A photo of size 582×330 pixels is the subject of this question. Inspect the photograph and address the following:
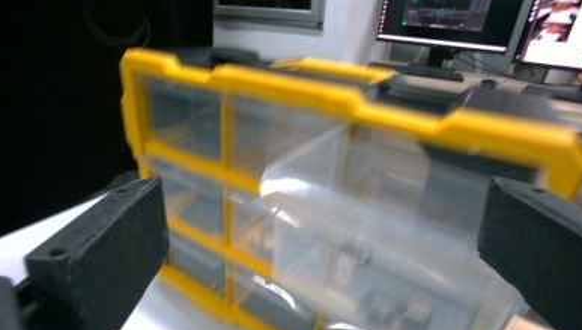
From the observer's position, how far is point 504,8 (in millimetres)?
1436

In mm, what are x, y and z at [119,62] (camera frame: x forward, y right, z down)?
(1430, -750, -448)

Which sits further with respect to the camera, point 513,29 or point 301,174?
point 513,29

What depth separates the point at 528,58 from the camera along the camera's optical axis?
145.2 centimetres

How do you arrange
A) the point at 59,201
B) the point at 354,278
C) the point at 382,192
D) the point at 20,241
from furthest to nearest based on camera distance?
the point at 59,201, the point at 20,241, the point at 382,192, the point at 354,278

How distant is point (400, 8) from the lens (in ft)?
5.36

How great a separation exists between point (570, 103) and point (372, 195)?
1.48 metres

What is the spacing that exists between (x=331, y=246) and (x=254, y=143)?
15.1 cm

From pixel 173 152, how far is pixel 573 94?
1591 mm

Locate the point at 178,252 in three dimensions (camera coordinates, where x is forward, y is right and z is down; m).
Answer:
(0.437, -0.151, 0.117)

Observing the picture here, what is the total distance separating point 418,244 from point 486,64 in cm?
198.4

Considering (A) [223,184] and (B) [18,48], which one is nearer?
(A) [223,184]

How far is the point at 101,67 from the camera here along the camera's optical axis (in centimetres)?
137.2

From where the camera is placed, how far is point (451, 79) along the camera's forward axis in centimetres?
146.8

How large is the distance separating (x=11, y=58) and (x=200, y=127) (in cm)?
120.7

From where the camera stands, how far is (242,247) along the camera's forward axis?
0.36 meters

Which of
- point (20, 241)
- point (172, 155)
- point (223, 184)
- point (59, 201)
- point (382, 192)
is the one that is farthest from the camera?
point (59, 201)

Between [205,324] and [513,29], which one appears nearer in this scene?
[205,324]

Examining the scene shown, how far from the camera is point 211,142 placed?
328 millimetres

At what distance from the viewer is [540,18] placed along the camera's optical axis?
54.57 inches

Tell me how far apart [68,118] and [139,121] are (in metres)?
1.21

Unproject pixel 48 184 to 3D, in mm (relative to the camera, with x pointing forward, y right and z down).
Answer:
(1326, -985, 80)

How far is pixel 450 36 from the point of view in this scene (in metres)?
1.57
